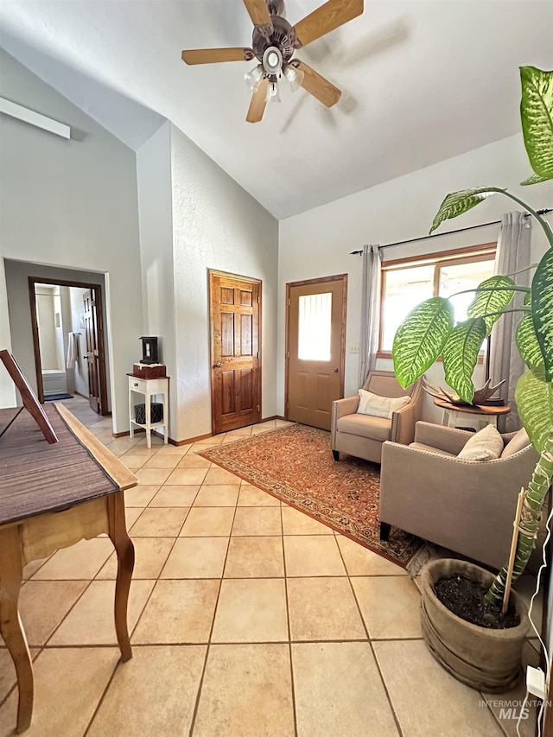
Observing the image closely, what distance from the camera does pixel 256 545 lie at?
1.79m

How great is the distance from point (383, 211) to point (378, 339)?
56.6 inches

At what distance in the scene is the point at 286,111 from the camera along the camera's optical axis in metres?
2.67

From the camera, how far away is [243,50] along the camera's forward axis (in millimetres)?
1867

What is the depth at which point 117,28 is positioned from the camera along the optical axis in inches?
90.2

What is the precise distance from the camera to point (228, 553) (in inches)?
68.2

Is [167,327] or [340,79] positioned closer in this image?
[340,79]

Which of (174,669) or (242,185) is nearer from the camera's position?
(174,669)

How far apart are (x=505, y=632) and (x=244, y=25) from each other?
369 centimetres

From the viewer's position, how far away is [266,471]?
109 inches

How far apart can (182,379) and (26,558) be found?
256 centimetres

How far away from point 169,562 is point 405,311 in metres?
3.23

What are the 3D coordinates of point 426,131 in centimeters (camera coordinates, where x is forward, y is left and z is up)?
(260, -133, 210)

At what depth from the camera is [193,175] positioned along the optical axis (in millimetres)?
3295

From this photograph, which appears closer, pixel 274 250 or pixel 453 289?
pixel 453 289

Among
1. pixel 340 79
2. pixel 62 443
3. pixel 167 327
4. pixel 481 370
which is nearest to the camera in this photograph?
pixel 62 443

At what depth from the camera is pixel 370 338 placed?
3377 millimetres

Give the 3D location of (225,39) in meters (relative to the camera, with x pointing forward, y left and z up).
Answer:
(2.25, 0.39, 2.52)

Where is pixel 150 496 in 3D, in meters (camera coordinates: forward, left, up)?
(2.35, 1.01, -1.02)

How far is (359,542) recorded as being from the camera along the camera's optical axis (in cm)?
182

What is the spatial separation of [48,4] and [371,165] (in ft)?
9.71

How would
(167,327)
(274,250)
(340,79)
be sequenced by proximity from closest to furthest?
(340,79), (167,327), (274,250)

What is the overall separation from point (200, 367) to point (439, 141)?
3.28 meters
